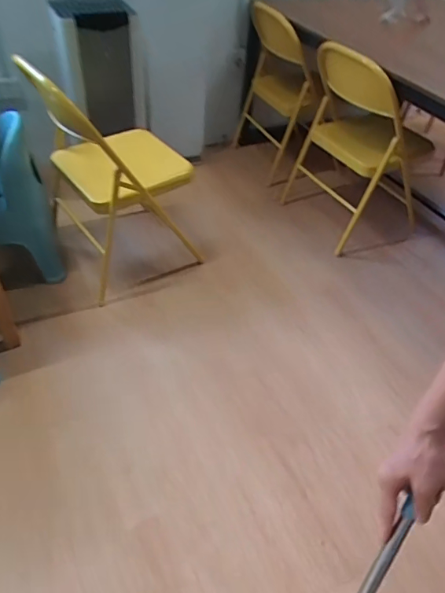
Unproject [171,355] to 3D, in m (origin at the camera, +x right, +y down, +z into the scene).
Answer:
(-0.187, 0.212, 1.663)

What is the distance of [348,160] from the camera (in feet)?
6.951

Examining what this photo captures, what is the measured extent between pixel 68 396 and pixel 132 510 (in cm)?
41.6

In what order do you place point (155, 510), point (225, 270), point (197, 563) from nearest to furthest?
point (197, 563)
point (155, 510)
point (225, 270)

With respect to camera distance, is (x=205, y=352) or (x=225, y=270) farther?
(x=225, y=270)

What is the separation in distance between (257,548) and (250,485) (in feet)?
0.552

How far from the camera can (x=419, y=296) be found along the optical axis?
206.9 centimetres

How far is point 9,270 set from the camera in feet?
5.184

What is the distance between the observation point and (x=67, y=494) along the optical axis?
1.188m

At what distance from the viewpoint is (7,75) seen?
178.4 cm

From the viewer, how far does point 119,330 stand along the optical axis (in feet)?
5.443

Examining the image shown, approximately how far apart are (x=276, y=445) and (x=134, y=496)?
434 mm

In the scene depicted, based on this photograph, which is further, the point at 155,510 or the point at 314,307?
the point at 314,307

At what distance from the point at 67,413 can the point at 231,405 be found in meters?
0.520

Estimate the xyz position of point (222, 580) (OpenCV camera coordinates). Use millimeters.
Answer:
(1, 645, 1042)

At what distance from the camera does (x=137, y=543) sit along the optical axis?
106.2 centimetres

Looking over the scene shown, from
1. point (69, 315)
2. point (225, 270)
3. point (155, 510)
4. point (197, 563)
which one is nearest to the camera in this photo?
point (197, 563)

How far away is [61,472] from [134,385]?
373 millimetres

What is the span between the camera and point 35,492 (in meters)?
1.178

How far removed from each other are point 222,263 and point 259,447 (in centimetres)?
80.9

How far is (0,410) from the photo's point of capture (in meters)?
1.307

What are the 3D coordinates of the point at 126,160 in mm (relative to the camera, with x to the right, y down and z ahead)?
(-328, -468, 1575)

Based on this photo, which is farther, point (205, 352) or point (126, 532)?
point (205, 352)
